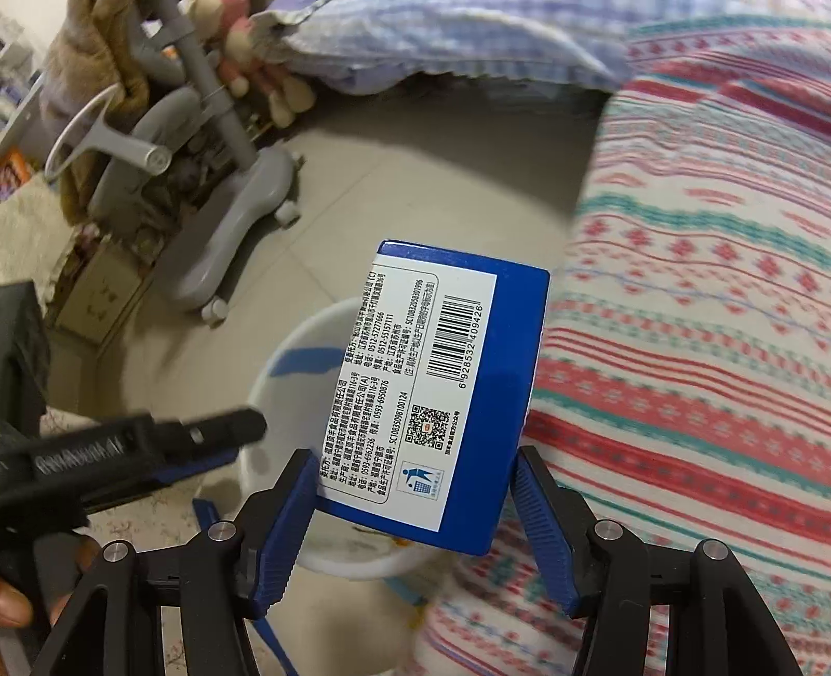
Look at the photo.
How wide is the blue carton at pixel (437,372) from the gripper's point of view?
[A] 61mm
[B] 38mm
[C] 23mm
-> [A]
